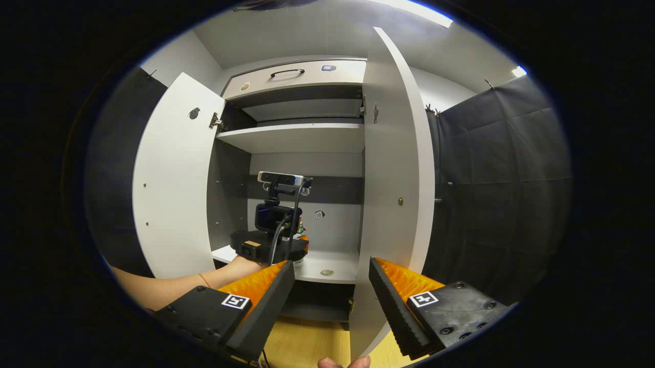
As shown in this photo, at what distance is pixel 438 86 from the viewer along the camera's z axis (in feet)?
3.666

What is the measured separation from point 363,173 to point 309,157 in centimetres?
23.9

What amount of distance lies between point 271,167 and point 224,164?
23.5 cm

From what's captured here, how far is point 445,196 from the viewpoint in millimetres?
902

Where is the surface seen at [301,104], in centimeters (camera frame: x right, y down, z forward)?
(-9.6, -34.7, 51.9)

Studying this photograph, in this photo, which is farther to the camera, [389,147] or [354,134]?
[354,134]

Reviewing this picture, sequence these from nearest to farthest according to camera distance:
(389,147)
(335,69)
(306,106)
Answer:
(389,147)
(335,69)
(306,106)

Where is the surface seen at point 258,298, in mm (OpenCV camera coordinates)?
(-45, 81, 76)

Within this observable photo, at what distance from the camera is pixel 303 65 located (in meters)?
0.398

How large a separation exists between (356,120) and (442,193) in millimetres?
809

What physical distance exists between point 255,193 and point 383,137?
0.647m

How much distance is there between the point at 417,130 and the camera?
0.117 m

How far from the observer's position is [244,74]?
0.405 metres

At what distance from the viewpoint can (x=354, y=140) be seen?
0.504m

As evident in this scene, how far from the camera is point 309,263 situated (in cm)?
48.1

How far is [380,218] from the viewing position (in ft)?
0.720

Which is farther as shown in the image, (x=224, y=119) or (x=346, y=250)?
(x=346, y=250)

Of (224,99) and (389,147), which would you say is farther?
(224,99)

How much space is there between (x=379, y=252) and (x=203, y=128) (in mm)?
549

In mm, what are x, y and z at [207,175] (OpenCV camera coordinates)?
(-371, -44, 405)

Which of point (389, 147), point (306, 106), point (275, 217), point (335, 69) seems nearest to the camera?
point (389, 147)

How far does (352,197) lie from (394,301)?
61.0 centimetres

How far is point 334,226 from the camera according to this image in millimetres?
677
